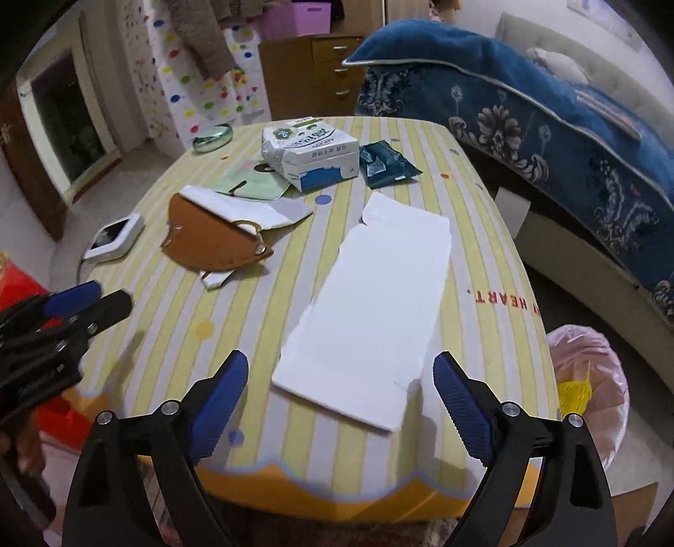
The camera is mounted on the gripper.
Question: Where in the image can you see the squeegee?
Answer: Not visible

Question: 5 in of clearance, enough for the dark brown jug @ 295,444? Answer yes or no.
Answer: Dark brown jug not found

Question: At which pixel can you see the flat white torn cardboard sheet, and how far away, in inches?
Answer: 371,303, 6 in

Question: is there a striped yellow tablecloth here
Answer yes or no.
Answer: Yes

